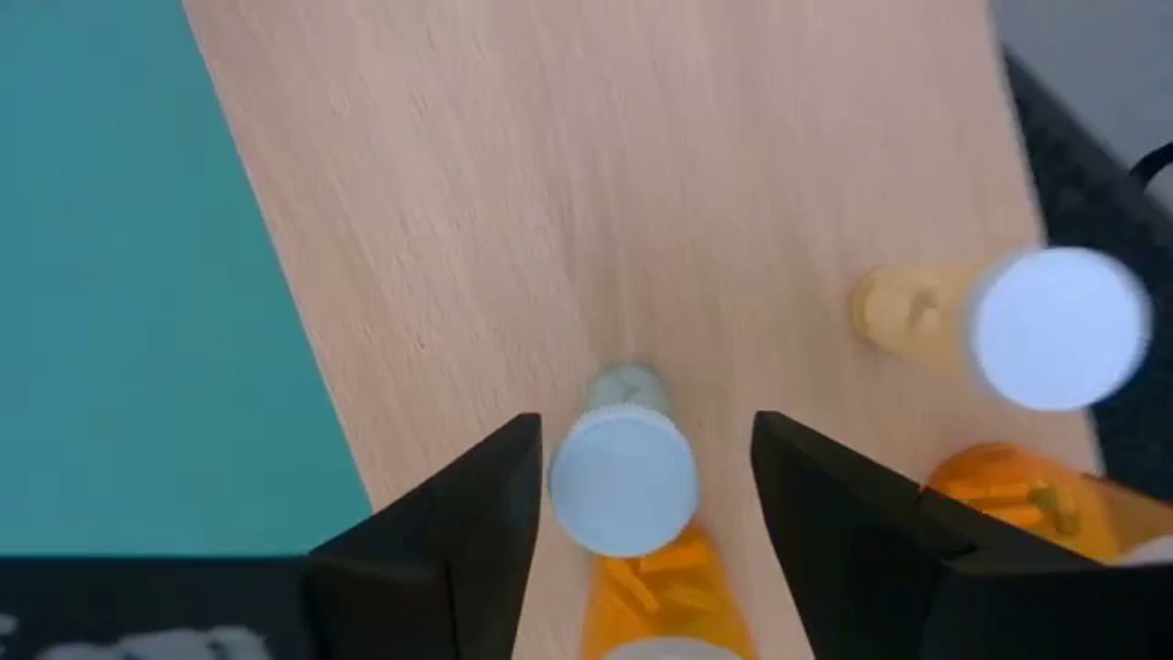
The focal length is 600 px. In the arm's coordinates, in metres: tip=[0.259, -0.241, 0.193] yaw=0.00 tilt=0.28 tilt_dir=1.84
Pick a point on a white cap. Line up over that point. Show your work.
White cap: pixel (1060, 314)
Going straight down, the gripper lands at: (646, 433)
Error right in the picture ≈ 0.064 m
Error up in the picture ≈ 0.023 m
Picture right, in the arm's axes = (cos(yaw), sin(yaw)) = (cos(0.00), sin(0.00)) = (1.000, 0.000)
Picture up, in the arm's axes = (-sin(yaw), cos(yaw)) = (0.000, 1.000)
Move = error right × picture right + error up × picture up = 0.064 × (1.000, 0.000) + 0.023 × (0.000, 1.000) = (0.064, 0.023) m
New position = tip + move = (0.259, -0.241) + (0.064, 0.023) = (0.323, -0.218) m
Length of the move = √(0.064² + 0.023²) = 0.068 m
Lined up already (within 0.02 m)? 0.068 ≥ 0.02, so no
